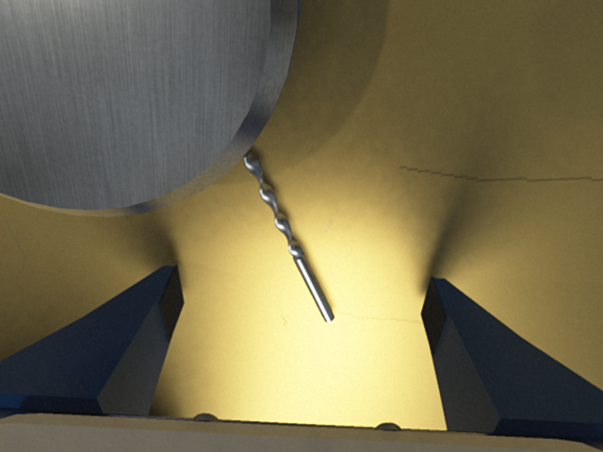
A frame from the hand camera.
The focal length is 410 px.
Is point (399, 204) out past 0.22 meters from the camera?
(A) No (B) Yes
A
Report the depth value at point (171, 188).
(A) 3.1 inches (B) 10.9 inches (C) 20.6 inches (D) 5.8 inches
A
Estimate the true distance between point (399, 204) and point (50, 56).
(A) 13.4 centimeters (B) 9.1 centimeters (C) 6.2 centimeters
B
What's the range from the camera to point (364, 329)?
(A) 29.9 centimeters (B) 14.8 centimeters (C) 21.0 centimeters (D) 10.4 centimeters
B
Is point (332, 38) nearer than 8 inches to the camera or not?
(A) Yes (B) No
A
